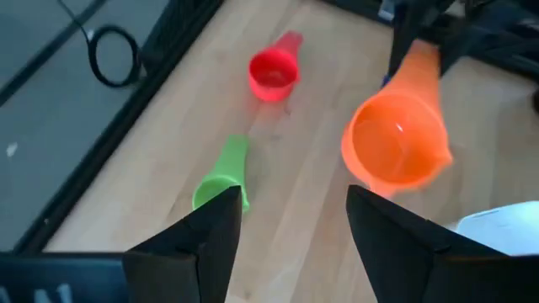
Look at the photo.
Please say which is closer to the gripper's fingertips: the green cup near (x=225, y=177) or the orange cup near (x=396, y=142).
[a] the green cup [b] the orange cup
b
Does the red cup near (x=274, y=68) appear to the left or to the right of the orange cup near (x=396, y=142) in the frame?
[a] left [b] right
a
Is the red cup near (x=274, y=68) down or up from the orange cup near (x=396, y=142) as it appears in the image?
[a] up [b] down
a
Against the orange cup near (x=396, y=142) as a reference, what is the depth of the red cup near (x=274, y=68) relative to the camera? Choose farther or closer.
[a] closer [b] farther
b
